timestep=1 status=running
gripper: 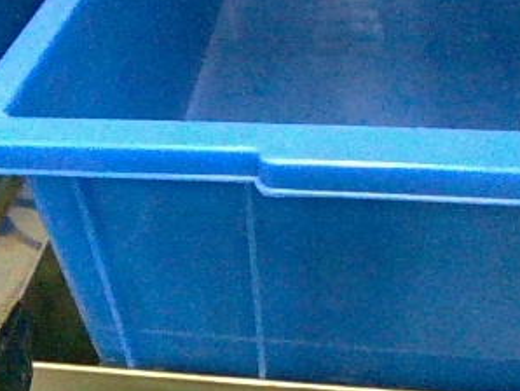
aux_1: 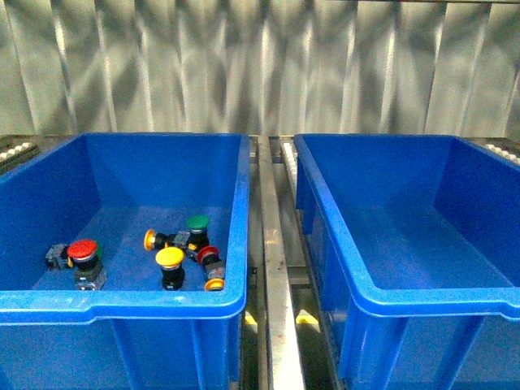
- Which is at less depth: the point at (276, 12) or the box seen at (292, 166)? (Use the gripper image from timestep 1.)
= box seen at (292, 166)
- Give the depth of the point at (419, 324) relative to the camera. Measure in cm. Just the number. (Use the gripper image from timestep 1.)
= 30.6
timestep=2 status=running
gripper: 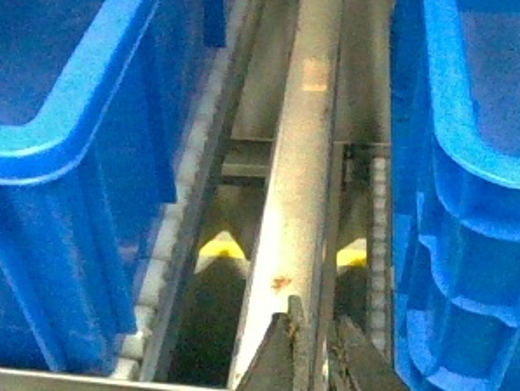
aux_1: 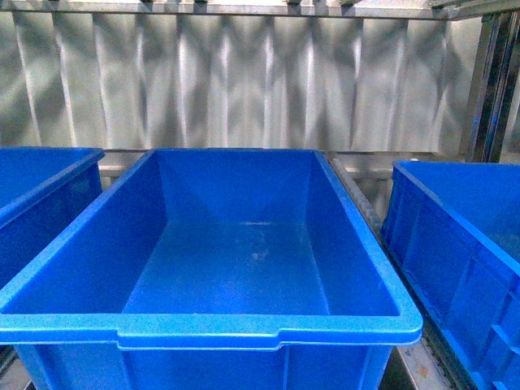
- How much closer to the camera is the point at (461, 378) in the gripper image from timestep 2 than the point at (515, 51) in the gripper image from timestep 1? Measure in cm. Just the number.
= 29.5
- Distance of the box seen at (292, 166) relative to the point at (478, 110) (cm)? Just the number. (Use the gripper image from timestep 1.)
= 35.9
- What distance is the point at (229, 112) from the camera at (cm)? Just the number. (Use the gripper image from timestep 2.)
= 58.1
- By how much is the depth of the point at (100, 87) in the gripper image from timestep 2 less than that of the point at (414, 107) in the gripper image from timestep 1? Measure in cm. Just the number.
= 27.6
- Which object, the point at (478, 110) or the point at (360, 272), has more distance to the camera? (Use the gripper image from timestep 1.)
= point at (478, 110)
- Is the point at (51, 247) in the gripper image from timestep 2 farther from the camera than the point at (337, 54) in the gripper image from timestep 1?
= Nope
